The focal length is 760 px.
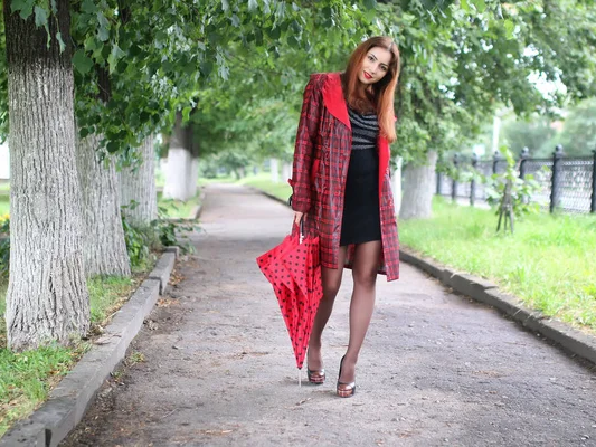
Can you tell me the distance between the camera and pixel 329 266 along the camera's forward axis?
4.19m

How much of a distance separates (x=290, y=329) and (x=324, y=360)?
939mm

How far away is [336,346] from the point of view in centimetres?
553

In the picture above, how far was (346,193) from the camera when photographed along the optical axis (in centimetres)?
420

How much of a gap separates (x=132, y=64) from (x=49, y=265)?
1587 mm

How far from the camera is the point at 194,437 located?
11.9 feet

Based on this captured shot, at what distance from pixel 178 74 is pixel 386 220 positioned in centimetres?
209

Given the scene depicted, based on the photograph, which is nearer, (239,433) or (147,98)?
(239,433)

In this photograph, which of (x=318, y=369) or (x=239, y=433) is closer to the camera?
(x=239, y=433)

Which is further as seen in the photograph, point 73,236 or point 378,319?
point 378,319

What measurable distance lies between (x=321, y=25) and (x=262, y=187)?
1492 inches

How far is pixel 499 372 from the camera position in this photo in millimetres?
4910

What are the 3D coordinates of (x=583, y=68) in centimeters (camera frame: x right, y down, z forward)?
(499, -271, 1322)

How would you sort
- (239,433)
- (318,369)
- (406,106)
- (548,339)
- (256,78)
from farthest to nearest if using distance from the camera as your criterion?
(406,106) > (256,78) > (548,339) > (318,369) > (239,433)

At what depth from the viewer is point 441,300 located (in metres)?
7.78

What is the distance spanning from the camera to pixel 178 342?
5700 mm

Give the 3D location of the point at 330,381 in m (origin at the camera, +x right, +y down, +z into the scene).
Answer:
(0.20, 0.96, 4.60)

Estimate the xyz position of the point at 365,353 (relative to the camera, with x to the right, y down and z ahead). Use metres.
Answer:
(0.48, 0.92, 5.36)

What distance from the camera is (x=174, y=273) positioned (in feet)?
30.4

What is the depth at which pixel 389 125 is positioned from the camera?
4191 millimetres

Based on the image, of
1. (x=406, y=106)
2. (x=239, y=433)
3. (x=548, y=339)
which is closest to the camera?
(x=239, y=433)

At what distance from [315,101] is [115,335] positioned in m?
2.15

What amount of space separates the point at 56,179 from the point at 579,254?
22.0 feet
